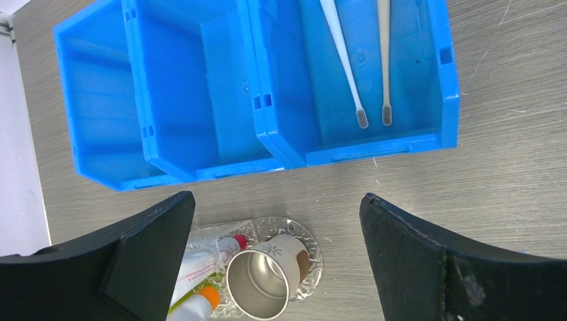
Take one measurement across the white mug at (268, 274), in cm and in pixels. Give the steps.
True size ≈ 7.6 cm
Edges: (237, 254), (294, 291)
Size in pixels = √((294 − 237)² + (291 − 254)²) = 68 px
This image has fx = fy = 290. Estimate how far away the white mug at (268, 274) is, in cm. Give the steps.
Distance = focal length × true size ÷ size in pixels = 290 × 7.6 ÷ 68 = 32.4 cm
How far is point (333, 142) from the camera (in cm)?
34.7
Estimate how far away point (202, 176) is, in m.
0.370
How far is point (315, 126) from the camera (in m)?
0.348
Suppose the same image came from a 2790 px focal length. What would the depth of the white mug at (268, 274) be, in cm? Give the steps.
Distance = focal length × true size ÷ size in pixels = 2790 × 7.6 ÷ 68 = 311.8 cm
